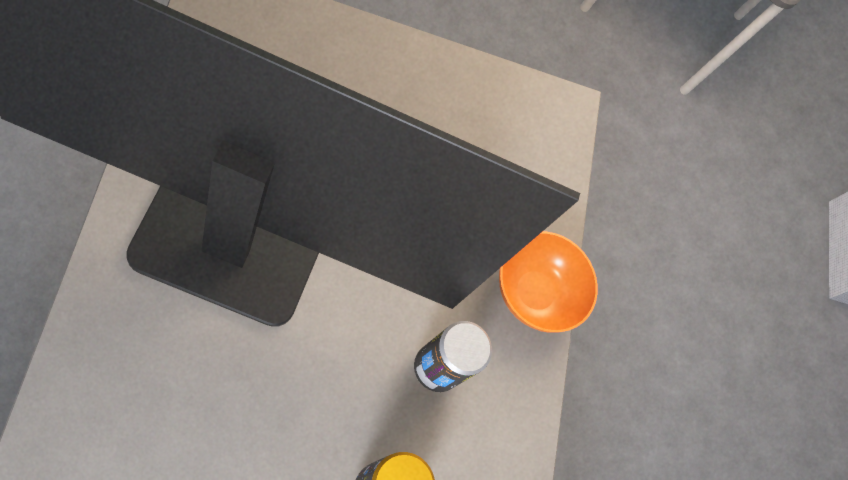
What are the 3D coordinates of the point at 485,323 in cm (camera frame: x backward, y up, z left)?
(-115.3, -11.4, -8.4)

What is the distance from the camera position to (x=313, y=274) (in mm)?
1108

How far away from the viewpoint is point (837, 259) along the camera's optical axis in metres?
2.37

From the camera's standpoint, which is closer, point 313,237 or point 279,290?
point 313,237

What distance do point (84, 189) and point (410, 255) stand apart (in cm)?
121.0

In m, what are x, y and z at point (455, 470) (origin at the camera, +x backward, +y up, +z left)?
(-1.072, -0.293, -0.040)

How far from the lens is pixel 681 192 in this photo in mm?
2347

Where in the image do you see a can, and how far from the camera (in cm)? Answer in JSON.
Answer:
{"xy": [453, 356], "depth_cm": 99.3}

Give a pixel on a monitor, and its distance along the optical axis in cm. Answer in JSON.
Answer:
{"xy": [260, 127], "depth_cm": 79.0}

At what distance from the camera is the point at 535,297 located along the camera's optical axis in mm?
1183

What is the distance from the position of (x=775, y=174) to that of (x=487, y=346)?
176.7cm

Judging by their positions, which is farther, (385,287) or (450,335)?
(385,287)

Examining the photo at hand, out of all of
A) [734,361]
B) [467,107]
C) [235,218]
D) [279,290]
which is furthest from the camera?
[734,361]

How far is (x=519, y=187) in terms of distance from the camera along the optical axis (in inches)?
29.03

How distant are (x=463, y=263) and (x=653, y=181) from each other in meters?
1.55

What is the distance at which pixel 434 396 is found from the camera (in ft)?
3.60

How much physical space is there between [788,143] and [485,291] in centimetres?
172.1

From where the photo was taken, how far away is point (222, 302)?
1052 millimetres

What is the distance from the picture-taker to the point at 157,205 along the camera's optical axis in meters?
1.07
